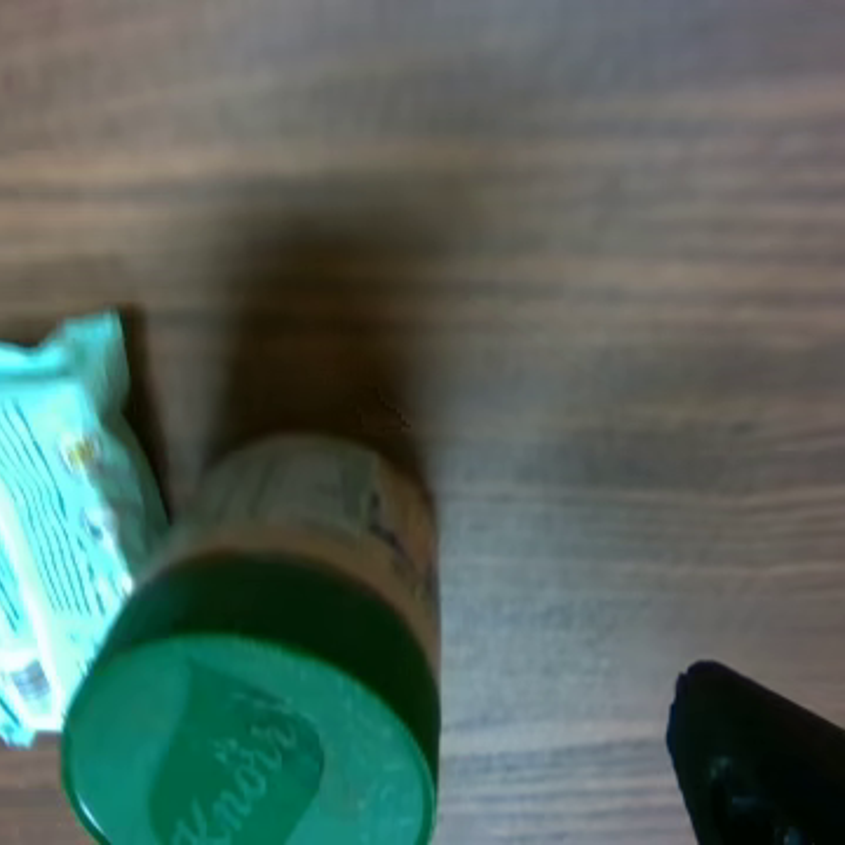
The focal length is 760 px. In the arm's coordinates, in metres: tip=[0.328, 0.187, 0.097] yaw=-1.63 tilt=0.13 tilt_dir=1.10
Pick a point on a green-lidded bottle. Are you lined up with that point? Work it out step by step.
Green-lidded bottle: at (254, 719)
Going straight down, the gripper lands at: (365, 412)
Offset right in the picture ≈ -0.011 m
Offset up in the picture ≈ -0.019 m
Picture right, in the arm's axes = (cos(yaw), sin(yaw)) = (cos(-1.63), sin(-1.63)) = (-0.059, -0.998)
Picture up, in the arm's axes = (-sin(yaw), cos(yaw)) = (0.998, -0.059)
Move = offset right · picture right + offset up · picture up = -0.011 · (-0.059, -0.998) + (-0.019) · (0.998, -0.059) = (-0.018, 0.012) m
Target = tip + move = (0.328, 0.187) + (-0.018, 0.012) = (0.310, 0.199) m
Length of the move = √((-0.018)² + 0.012²) = 0.022 m
Lined up (within 0.02 m)? 0.022 ≥ 0.02, so no
